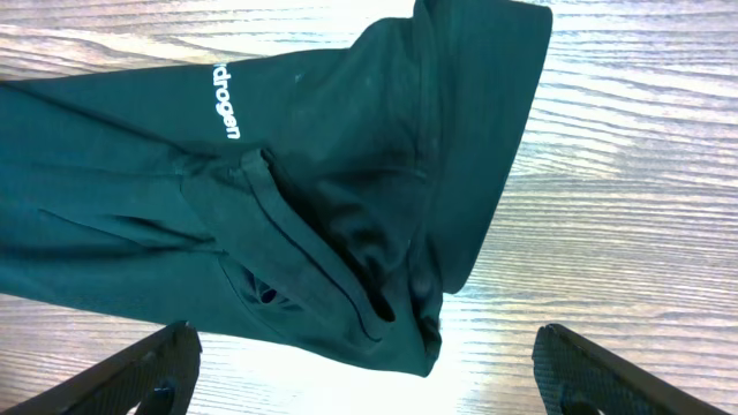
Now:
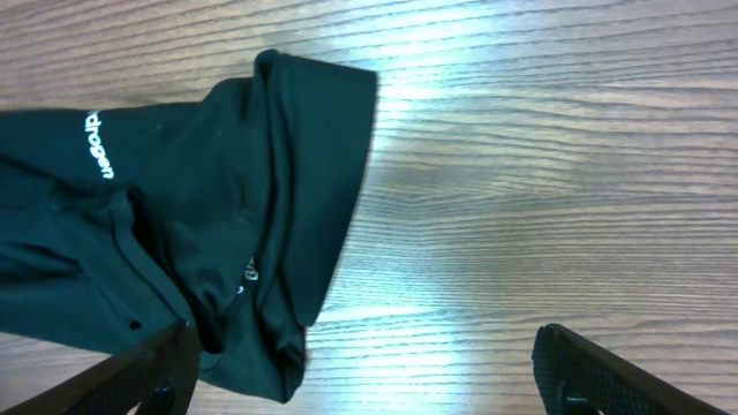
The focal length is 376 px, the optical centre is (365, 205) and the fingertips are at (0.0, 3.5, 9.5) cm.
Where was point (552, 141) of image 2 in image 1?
[601, 122]
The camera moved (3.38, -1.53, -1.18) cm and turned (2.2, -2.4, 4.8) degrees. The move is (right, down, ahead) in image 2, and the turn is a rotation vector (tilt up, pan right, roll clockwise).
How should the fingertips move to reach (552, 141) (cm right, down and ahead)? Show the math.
Same point in image 1: (601, 122)
Lens distortion: small
With the camera's turn undone = (601, 122) rotated by (-2.2, 2.4, -4.8) degrees = (614, 115)
Shift in x = 614 - 552 = 62 px
Pixels from centre = 614 - 365 = 249 px
Depth = (focal length * move right - pixels from centre * move ahead) / shift = (376 * 3.38 - 249 * (-1.18)) / 62 = (1270.88 - (-293.82)) / 62 = 1564.7 / 62 = 25.2 cm
Right of the camera ≈ 12.7 cm
Down from the camera ≈ -4.4 cm
Offset = (right, down, depth) - fingertips = (12.7, -4.4, 25.2) - (0.0, 3.5, 9.5) = (12.7, -7.9, 15.7) cm
Between the fingers? no
